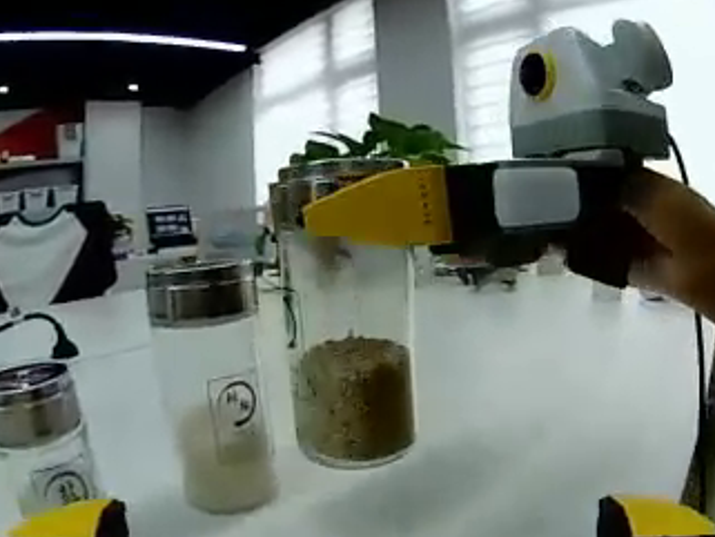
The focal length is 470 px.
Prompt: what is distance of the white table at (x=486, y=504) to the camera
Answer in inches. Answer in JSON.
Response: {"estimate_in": 8.1}

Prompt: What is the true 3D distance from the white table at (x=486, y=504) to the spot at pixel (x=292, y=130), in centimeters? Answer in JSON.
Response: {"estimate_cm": 401.3}

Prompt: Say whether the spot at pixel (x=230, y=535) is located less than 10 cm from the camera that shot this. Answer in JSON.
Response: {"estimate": false}

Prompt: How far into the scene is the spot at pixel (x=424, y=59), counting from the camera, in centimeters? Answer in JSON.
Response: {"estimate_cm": 279.1}

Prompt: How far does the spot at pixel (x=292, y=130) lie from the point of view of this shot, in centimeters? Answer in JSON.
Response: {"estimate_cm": 394.3}

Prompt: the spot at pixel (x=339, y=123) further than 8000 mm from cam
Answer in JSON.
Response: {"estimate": false}

